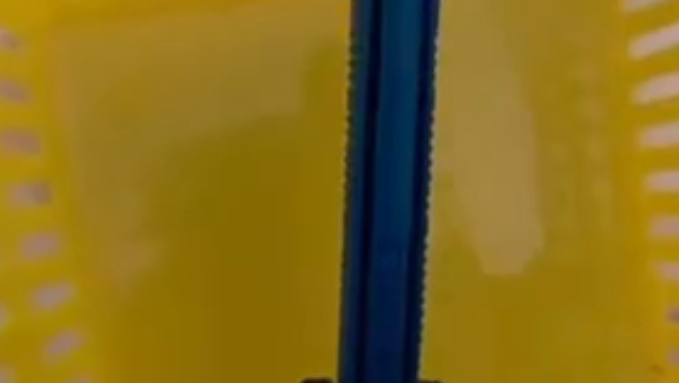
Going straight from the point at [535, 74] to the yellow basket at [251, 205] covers 51 mm.
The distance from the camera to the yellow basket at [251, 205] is 126 mm.
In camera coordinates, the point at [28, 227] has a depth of 108 mm.
